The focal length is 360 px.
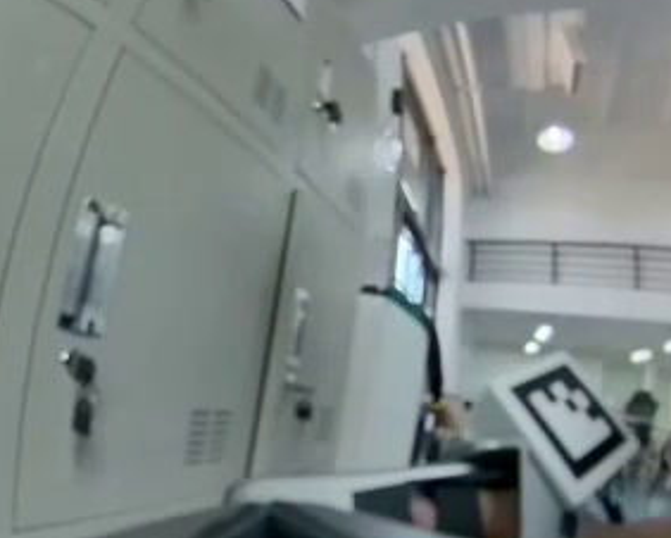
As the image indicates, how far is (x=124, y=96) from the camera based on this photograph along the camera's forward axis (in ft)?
0.881

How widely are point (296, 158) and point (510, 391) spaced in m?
0.448

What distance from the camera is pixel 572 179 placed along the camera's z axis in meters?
6.143

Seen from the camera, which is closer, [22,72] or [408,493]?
[408,493]

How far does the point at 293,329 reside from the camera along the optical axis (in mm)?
482

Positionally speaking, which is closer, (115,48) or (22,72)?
(22,72)

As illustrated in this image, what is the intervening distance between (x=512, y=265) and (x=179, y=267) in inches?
266.94

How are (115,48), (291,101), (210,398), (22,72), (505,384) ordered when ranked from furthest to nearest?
(291,101)
(210,398)
(115,48)
(22,72)
(505,384)

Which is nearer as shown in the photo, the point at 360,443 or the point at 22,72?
the point at 22,72

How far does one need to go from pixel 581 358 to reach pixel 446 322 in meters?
2.883

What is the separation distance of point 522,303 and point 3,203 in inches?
266.91

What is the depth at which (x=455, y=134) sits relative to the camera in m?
5.725

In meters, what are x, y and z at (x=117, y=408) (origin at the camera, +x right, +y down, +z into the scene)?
(-0.182, 0.116, 0.250)

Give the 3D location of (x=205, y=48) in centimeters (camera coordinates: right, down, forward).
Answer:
(-13.2, -25.0, 35.9)

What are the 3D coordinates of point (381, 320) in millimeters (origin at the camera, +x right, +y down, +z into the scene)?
(94, 101, 720)

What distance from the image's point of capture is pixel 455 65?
456.5 centimetres

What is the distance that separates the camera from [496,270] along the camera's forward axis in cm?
634.2

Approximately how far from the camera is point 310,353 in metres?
0.548

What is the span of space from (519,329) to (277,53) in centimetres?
684.5

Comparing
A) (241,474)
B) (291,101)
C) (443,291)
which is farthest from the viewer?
(443,291)

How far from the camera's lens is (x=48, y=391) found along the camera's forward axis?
0.649 feet

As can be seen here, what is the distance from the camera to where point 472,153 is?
6.123 m

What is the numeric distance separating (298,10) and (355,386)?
67.9 cm
